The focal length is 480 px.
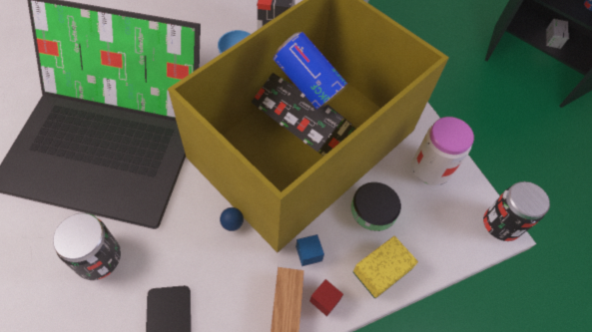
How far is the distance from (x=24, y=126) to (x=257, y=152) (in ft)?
1.563

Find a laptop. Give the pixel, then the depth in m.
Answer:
(102, 112), 0.959 m

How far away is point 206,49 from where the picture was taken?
1073mm

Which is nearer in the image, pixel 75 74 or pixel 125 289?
pixel 125 289

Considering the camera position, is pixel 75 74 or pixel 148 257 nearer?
pixel 148 257

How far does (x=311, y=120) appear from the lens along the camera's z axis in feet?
2.749

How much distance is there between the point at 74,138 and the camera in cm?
92.5

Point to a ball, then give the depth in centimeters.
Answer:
[232,218], 83.2 centimeters

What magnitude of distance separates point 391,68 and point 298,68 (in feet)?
0.727

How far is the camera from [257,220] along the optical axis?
2.687 feet

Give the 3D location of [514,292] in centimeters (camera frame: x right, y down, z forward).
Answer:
(78.2, 45.3, 182.0)

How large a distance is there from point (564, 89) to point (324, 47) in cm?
174.0

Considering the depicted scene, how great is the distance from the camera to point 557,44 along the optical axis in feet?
7.843

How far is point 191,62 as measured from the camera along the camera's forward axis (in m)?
0.881

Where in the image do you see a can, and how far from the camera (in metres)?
(309, 70), 0.771 metres

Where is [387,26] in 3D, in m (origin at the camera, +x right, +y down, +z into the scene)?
(0.160, -0.246, 0.846)

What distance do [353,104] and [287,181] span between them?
234 millimetres

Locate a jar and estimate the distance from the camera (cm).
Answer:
[442,151], 83.3 cm

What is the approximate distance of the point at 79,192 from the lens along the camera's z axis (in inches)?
34.22

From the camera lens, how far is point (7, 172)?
0.880m
